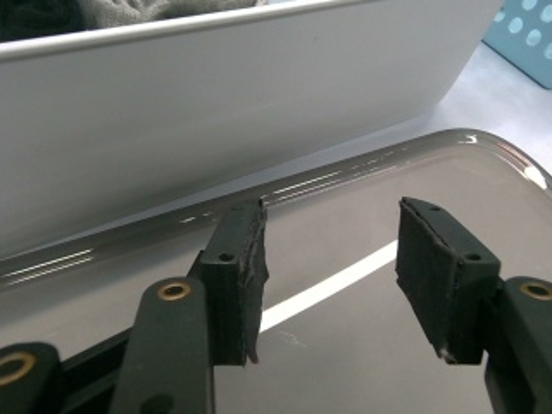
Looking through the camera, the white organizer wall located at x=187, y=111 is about 5 inches away.
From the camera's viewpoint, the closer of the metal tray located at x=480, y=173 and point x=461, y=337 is point x=461, y=337.
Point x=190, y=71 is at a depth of 4 inches.
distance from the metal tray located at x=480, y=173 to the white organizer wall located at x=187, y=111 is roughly 6 inches
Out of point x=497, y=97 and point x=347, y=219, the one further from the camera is point x=497, y=97.
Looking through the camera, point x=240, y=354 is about 3 inches away.
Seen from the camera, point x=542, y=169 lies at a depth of 7 inches.
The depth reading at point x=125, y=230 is 6 inches.
